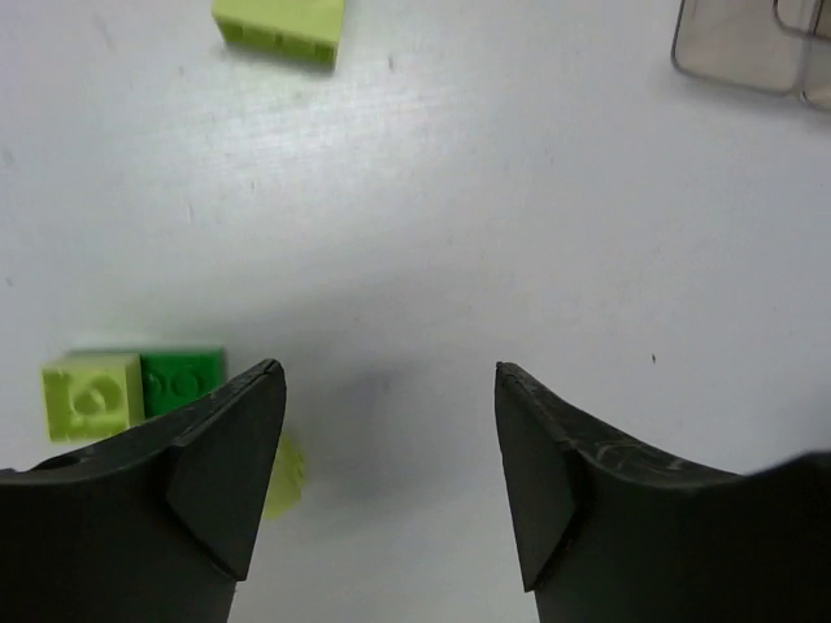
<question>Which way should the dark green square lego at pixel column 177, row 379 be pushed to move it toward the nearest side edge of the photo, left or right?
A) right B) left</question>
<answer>B</answer>
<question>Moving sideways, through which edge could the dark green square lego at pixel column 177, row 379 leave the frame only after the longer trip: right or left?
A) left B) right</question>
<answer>B</answer>
